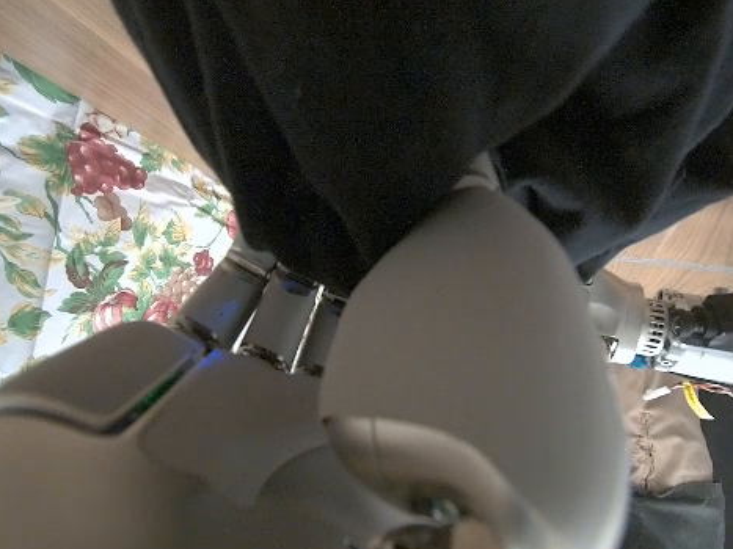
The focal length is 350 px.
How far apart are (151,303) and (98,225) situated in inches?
4.91

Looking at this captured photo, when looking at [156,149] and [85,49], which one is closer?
[85,49]

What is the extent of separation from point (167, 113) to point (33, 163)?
6.42 inches

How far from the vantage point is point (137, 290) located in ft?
1.625

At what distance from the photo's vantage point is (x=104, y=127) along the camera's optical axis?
449 millimetres

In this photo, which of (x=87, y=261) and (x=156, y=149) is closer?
(x=87, y=261)

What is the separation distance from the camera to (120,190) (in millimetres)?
466

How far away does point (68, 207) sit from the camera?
1.381 feet

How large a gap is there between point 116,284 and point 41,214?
0.351 feet

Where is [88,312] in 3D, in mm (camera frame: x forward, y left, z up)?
(440, 351, -46)

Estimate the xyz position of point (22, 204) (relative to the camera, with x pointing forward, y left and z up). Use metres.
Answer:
(0.396, 0.387, 0.072)

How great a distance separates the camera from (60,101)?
16.49 inches

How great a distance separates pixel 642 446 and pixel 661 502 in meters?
0.139

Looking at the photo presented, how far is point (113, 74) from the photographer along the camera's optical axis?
1.154 feet

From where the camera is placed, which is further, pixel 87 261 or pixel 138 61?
pixel 87 261

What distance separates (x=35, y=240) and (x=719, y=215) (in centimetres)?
71.3

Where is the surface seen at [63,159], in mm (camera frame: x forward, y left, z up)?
(420, 360, 126)

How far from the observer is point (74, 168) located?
1.395 feet

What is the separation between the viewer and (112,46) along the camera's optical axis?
310mm

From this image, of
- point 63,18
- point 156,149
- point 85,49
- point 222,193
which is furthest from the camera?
point 222,193

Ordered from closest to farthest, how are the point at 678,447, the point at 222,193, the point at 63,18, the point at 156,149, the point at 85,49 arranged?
the point at 63,18, the point at 85,49, the point at 156,149, the point at 222,193, the point at 678,447

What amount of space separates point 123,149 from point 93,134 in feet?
0.113

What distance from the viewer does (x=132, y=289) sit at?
1.596 ft
